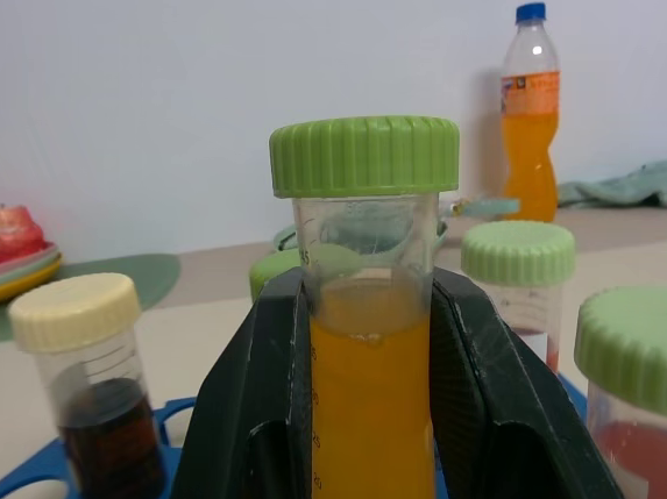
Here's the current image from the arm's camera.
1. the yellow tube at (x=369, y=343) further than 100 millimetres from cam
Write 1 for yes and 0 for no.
0
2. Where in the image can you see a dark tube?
(x=94, y=398)
